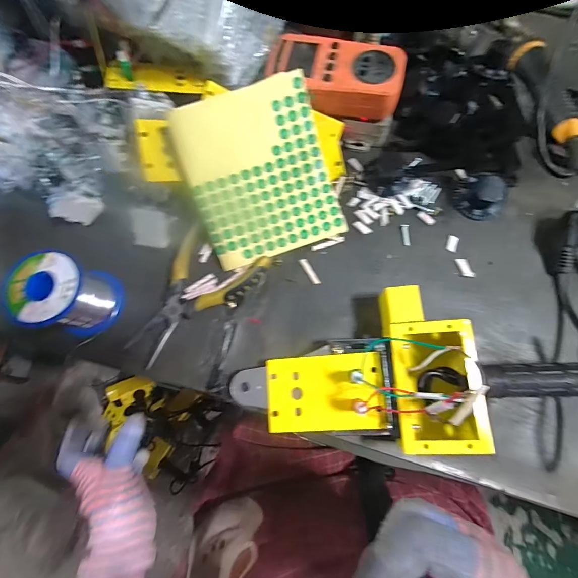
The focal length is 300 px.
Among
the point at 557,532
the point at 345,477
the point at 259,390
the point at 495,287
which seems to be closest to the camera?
the point at 259,390

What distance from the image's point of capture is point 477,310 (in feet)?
0.953

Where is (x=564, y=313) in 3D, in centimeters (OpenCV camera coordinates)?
(25.7, 2.3, 28.4)

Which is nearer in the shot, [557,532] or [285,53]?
[285,53]

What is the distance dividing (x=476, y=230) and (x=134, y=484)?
16.59 inches

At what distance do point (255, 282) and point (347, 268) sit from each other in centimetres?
9.2

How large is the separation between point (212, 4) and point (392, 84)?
182 mm

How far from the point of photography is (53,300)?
247mm

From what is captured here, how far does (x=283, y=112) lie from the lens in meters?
0.283

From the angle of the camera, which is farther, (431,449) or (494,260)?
(494,260)

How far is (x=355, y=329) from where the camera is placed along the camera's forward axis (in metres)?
0.288

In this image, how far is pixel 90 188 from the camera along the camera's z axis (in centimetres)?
33.0

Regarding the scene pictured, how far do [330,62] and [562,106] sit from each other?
0.197 metres

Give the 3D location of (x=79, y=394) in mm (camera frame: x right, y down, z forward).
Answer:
(-716, 362, 1041)

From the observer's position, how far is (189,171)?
11.43 inches

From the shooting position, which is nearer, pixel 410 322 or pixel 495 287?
pixel 410 322

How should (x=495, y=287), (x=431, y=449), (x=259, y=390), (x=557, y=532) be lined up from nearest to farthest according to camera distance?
(x=431, y=449) < (x=259, y=390) < (x=495, y=287) < (x=557, y=532)

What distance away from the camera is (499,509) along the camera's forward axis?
0.886m

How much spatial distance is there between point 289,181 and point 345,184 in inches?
2.59

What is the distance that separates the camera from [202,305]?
29.0cm

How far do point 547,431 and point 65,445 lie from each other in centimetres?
46.9

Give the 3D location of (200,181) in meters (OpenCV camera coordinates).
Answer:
(-0.085, -0.103, 0.293)

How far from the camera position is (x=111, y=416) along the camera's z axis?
0.948 metres
